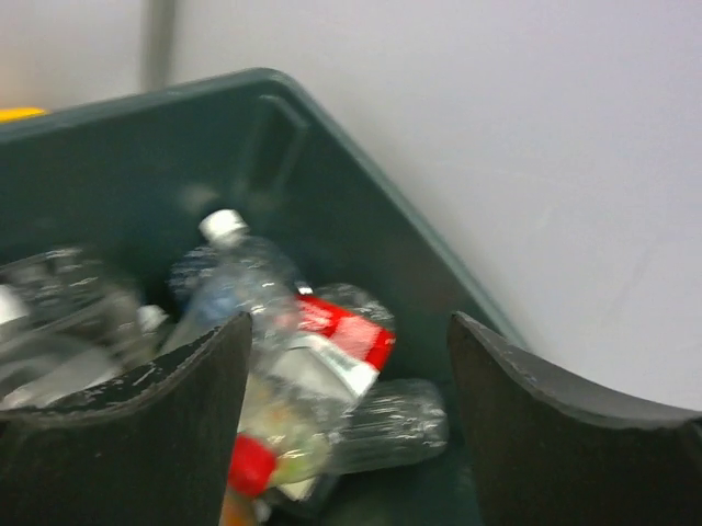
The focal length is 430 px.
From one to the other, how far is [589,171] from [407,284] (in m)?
0.14

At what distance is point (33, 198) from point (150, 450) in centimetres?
22.6

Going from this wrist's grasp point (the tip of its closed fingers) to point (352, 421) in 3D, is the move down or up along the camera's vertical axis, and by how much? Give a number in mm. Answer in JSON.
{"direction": "down", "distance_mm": 89}

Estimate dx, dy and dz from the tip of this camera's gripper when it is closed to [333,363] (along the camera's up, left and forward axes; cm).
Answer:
(-4.6, 1.3, 14.4)

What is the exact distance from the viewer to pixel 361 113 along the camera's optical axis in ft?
1.17

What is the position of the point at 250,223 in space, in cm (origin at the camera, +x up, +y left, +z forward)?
(4.2, 9.9, 40.6)

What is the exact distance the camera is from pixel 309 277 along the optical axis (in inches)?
15.63

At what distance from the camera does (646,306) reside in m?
0.24

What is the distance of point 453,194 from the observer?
12.46 inches

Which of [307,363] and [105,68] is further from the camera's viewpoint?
[105,68]

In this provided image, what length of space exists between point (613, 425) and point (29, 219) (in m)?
0.29

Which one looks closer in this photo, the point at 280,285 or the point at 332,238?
the point at 280,285

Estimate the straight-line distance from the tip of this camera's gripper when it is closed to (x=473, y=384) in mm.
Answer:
52

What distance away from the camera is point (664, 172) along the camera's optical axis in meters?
0.22

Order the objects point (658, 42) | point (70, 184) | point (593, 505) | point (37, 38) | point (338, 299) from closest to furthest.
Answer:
point (593, 505), point (658, 42), point (70, 184), point (338, 299), point (37, 38)

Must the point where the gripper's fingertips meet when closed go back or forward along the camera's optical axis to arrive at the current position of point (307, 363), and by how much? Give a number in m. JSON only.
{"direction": "forward", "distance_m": 0.144}

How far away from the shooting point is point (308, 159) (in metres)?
0.33

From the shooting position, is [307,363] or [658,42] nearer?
[658,42]

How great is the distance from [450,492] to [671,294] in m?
0.18

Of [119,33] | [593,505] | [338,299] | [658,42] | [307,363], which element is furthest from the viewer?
[119,33]

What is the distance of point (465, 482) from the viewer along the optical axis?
27.3 cm

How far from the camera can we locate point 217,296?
0.828ft

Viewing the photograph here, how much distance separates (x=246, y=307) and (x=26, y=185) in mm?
131

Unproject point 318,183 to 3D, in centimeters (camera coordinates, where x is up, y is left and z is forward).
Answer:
(6.6, 2.9, 33.5)

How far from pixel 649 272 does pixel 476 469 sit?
0.19m

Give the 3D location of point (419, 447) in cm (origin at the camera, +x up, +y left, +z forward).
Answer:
(-12.7, -4.5, 30.1)

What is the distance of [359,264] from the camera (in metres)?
0.35
